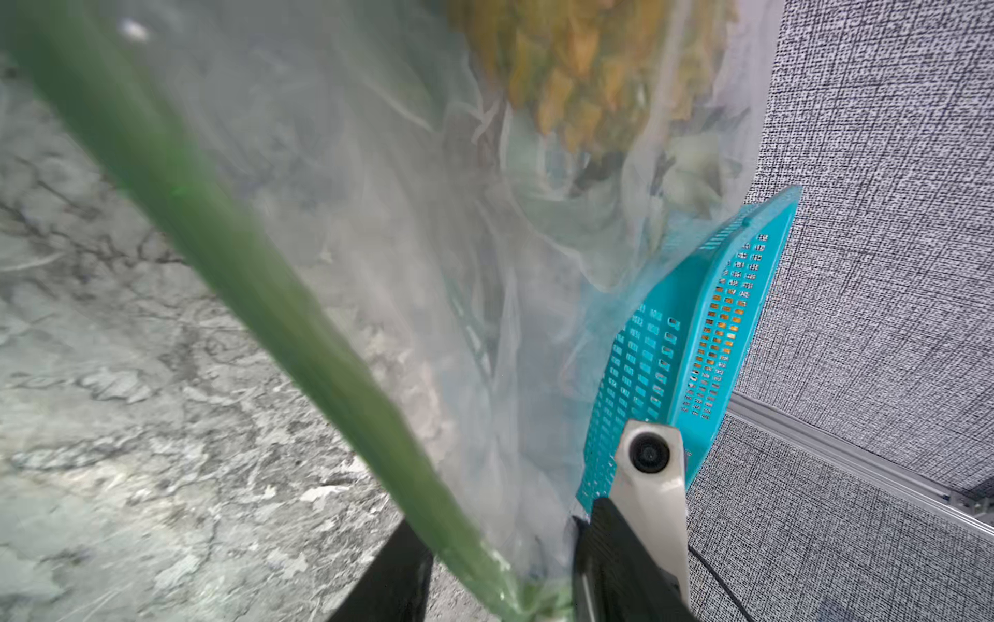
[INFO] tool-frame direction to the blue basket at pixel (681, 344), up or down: down
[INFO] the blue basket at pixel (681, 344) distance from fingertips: 173mm
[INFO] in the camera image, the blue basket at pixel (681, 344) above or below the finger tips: above
